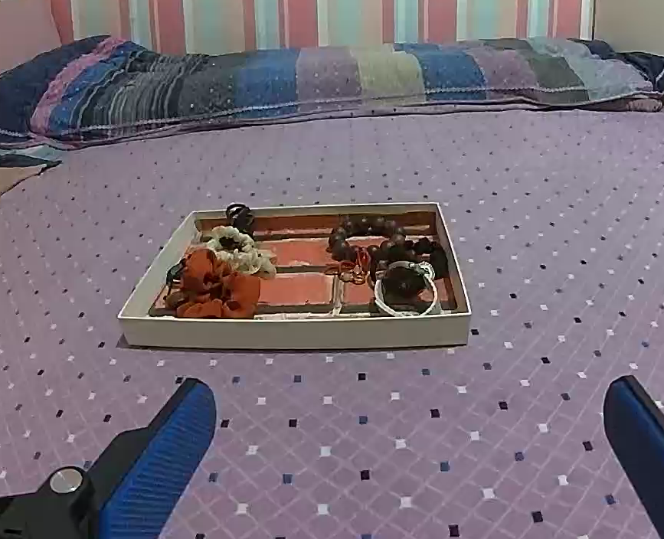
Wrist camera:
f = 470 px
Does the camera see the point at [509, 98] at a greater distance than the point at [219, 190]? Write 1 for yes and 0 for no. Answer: 1
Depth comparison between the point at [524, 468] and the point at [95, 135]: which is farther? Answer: The point at [95, 135].
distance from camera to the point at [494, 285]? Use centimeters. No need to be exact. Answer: 49 centimetres.
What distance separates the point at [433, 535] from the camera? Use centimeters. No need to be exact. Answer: 25 centimetres.
